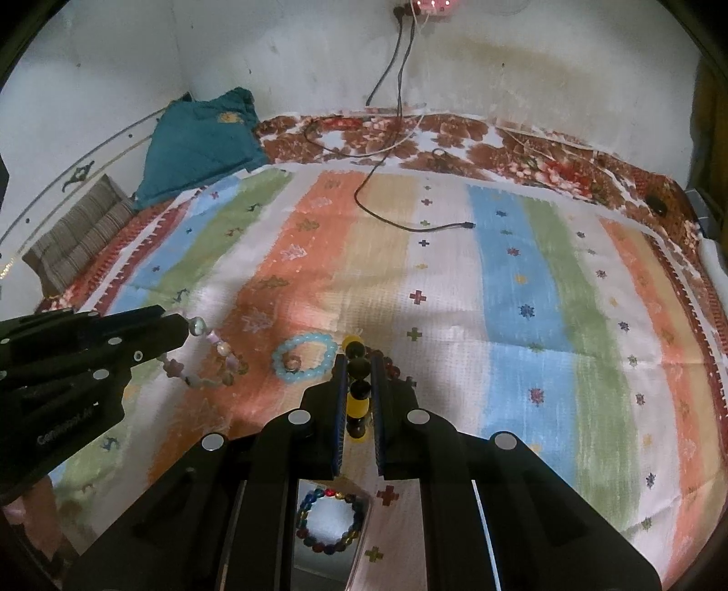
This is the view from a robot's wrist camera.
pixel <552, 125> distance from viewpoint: 614mm
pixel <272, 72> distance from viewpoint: 711mm
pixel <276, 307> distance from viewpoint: 338mm
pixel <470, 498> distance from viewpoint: 46mm
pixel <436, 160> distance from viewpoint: 608mm
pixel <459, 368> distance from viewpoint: 267mm
